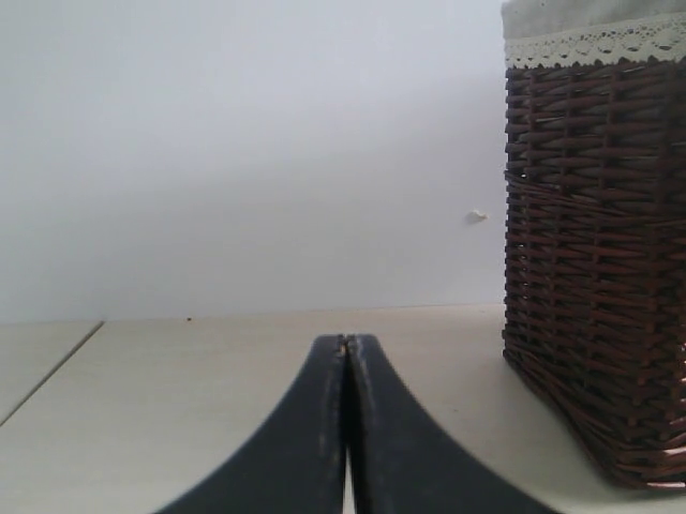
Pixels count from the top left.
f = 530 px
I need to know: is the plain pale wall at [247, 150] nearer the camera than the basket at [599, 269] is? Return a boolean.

false

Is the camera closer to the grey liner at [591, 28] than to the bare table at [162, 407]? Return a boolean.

true

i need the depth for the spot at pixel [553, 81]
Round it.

16 inches

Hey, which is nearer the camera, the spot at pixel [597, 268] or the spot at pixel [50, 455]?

the spot at pixel [597, 268]

